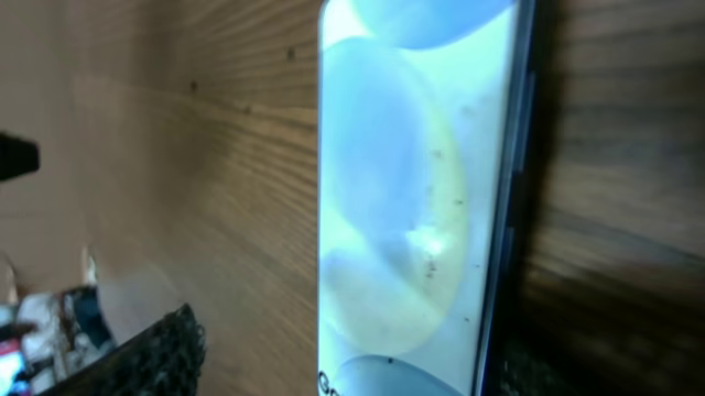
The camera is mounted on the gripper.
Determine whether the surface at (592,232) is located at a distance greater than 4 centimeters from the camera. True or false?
true
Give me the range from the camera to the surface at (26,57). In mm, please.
Close to 540 millimeters.
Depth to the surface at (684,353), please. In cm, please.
Its depth is about 6.9 centimeters.
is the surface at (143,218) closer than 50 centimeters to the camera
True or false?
true
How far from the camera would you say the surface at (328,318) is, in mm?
Somewhere near 130 millimeters.
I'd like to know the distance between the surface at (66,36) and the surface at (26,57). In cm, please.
It comes to 13.6 centimeters.
